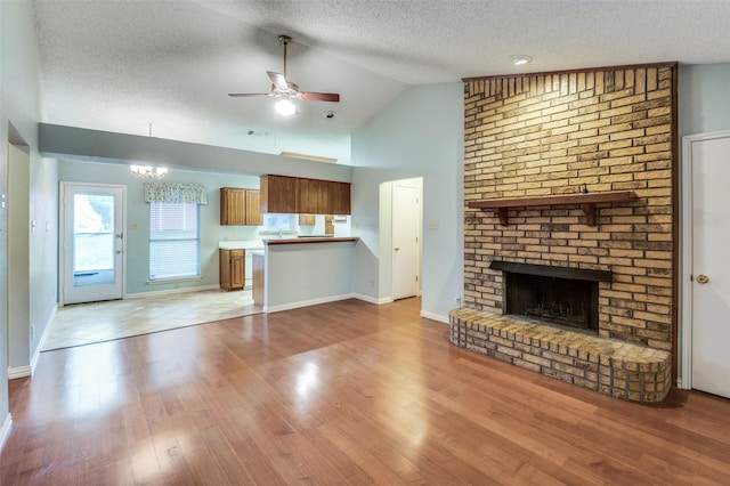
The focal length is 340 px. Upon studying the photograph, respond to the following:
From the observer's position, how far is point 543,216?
141 inches

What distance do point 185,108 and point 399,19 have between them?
353 centimetres

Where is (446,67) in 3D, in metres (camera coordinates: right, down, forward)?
(0.92, -1.97, 3.88)

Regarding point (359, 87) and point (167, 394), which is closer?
point (167, 394)

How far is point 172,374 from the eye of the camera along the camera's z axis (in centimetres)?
307

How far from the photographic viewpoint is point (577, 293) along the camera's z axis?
3.46 meters

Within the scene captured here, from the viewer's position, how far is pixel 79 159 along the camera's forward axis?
402cm

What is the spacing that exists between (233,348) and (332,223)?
14.9 feet

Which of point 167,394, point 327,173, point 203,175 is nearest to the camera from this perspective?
point 167,394

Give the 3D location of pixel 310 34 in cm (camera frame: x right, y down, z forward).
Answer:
(-54, -208, 345)

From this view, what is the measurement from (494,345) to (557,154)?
79.8 inches

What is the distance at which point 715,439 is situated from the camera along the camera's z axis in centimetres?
216

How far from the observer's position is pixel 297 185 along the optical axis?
18.4 feet

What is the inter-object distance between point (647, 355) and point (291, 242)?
14.6 feet

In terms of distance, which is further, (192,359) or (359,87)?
(359,87)

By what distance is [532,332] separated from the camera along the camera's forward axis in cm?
330

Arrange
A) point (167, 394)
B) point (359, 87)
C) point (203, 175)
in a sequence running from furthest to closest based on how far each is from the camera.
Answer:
point (203, 175)
point (359, 87)
point (167, 394)

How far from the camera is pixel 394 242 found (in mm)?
5961

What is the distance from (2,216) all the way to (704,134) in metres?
5.02

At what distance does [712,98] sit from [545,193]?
1.37m

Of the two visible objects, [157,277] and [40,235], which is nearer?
[40,235]

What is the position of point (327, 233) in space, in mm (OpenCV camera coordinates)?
(-886, -232, 8234)

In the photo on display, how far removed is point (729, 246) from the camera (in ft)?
8.65
